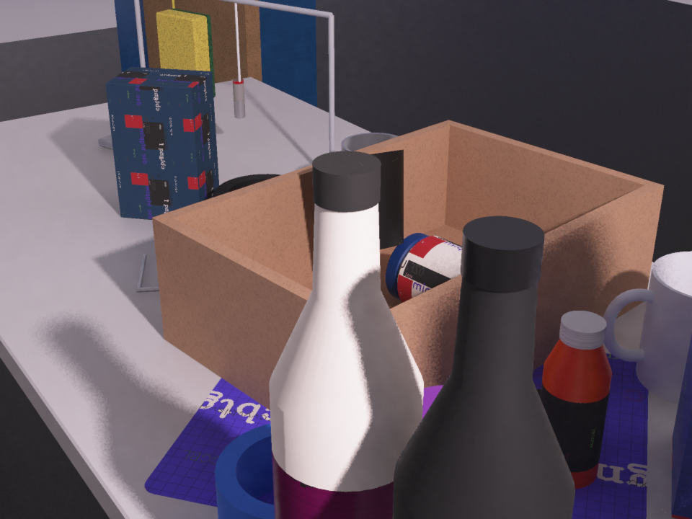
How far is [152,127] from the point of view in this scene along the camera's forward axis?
1.04 m

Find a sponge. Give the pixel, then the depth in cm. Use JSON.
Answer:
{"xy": [185, 41], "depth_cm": 121.4}

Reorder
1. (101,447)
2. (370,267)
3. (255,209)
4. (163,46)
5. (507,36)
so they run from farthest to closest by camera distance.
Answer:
(507,36), (163,46), (255,209), (101,447), (370,267)

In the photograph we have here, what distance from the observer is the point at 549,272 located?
0.78 meters

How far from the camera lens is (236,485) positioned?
61.0 cm

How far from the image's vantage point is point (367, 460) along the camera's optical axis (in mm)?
445

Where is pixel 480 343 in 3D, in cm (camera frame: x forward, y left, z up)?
(36.0, -5.1, -3.2)

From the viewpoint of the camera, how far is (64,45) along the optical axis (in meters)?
4.80

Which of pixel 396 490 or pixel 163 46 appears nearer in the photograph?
pixel 396 490

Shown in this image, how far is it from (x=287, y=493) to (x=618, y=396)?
0.40 meters

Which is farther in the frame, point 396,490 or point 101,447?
point 101,447

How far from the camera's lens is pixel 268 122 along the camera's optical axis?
1.41m

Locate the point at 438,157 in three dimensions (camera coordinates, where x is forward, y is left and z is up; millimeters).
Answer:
(1031, -100, 110)

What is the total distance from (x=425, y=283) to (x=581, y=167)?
20.4 cm

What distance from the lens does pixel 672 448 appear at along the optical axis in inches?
28.06

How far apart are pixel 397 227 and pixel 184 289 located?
0.20m

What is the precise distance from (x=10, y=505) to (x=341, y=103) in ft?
8.24

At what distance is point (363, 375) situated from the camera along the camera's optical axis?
43.5 centimetres
